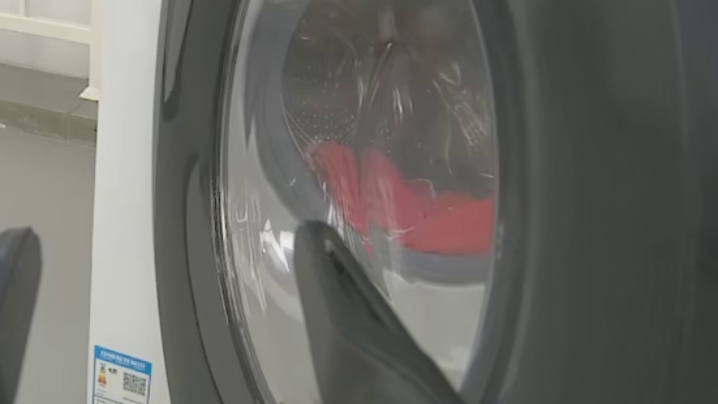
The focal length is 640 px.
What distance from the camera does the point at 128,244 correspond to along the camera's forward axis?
575 millimetres

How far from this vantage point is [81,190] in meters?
1.206

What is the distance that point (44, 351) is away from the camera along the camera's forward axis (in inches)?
31.12

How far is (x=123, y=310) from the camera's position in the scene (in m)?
0.609

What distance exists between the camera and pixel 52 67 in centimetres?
153.8

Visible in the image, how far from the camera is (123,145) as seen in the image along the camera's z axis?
53.3 cm

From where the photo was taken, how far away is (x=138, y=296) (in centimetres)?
59.5

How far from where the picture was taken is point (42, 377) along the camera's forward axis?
75.5cm

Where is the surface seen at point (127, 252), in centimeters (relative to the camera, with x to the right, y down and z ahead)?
(-21.7, 5.0, 57.9)

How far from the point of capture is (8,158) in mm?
1263
